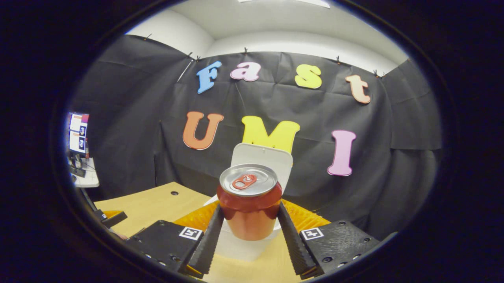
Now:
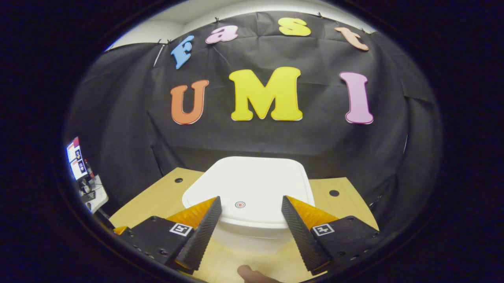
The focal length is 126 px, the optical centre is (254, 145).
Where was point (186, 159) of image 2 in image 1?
[184, 177]
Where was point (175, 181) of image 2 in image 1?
[170, 192]
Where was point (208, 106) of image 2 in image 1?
[217, 140]
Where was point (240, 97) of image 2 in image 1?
[247, 140]
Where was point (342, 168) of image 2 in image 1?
[319, 209]
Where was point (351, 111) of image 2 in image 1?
[333, 165]
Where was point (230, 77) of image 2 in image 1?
[242, 120]
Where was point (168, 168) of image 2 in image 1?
[164, 179]
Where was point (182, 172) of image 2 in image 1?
[178, 187]
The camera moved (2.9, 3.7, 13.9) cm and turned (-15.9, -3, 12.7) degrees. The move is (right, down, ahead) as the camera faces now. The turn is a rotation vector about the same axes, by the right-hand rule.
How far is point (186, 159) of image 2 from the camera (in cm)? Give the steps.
Match in image 1: (184, 177)
Lens distortion: too large to triangulate
Depth by eye ≈ 77.8 cm
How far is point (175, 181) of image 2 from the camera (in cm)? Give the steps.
Match in image 1: (170, 192)
Lens distortion: too large to triangulate
Depth by eye ≈ 64.5 cm
